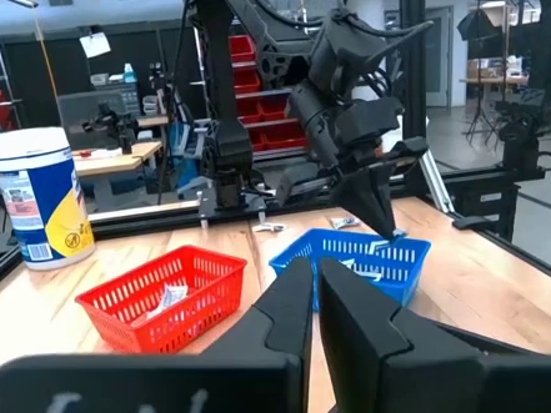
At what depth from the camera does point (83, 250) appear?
0.652m

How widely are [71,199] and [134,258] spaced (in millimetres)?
132

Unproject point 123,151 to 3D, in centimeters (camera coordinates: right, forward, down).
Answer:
(-77.7, 206.6, -28.0)

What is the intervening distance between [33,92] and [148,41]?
3.870 feet

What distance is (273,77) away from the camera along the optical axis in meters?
0.479

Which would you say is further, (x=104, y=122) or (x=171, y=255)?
(x=104, y=122)

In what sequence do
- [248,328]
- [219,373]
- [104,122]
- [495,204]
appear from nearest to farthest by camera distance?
[219,373], [248,328], [495,204], [104,122]

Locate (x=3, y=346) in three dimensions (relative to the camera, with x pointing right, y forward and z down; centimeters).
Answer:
(-30.3, 44.8, 15.6)

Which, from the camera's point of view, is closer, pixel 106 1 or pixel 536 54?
pixel 536 54

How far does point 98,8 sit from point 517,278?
448.0 cm

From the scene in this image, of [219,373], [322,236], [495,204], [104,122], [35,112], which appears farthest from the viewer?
[35,112]

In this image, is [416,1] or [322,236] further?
[416,1]

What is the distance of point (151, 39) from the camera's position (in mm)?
3985

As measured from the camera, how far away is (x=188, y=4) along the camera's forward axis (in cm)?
63.4

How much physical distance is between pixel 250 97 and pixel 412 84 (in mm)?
3093

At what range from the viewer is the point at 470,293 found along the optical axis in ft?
1.460

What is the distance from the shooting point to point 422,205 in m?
0.733

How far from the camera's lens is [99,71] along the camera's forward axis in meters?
3.940

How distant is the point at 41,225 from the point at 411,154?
1.736 feet

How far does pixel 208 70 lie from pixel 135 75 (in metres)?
3.697

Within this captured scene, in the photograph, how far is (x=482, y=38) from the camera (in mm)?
3911

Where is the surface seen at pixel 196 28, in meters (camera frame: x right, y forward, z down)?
(-0.127, 0.654, -0.289)

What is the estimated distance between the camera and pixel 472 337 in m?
0.296
